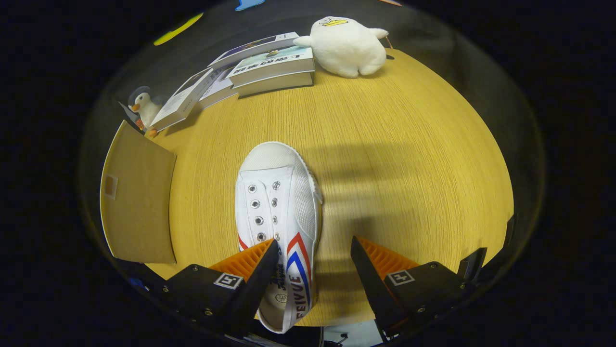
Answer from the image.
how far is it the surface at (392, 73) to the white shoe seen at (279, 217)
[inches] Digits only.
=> 15.3
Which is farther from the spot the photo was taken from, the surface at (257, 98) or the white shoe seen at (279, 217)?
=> surface at (257, 98)
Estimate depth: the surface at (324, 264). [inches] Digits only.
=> 6.3
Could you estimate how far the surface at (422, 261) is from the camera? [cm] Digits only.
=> 13.9
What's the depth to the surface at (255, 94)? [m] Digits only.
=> 0.266
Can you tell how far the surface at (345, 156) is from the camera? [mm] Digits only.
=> 196
